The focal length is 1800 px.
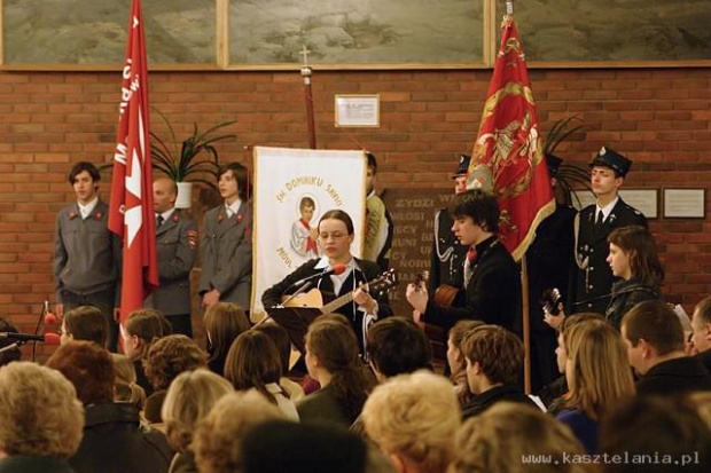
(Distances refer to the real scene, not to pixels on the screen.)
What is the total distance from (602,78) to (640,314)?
24.7 feet

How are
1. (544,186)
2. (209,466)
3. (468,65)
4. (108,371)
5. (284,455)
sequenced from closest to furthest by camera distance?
(284,455), (209,466), (108,371), (544,186), (468,65)

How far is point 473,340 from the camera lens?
6163 millimetres

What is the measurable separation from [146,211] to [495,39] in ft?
10.6

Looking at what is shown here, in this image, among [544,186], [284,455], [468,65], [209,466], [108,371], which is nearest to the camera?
[284,455]

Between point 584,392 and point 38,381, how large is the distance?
1.88 m

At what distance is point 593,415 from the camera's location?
5.66 metres

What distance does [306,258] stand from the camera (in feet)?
38.6

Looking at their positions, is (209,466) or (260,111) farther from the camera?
(260,111)

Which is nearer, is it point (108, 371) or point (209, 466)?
point (209, 466)

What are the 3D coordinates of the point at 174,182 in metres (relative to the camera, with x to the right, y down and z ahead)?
(-1.32, -0.39, 13.16)

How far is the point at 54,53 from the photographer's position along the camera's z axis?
13815mm

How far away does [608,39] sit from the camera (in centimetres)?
1365

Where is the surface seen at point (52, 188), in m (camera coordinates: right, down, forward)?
(-2.35, -0.37, 13.95)

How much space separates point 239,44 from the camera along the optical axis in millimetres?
13783

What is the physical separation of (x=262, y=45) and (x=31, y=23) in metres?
1.77

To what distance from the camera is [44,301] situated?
1395 centimetres

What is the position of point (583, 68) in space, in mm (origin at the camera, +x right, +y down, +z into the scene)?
(1726, -1278, 13646)

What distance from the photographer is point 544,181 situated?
38.3 ft

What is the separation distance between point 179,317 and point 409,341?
658 cm

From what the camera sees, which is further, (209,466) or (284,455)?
(209,466)

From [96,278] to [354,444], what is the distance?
1026cm

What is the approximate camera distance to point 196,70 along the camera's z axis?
544 inches
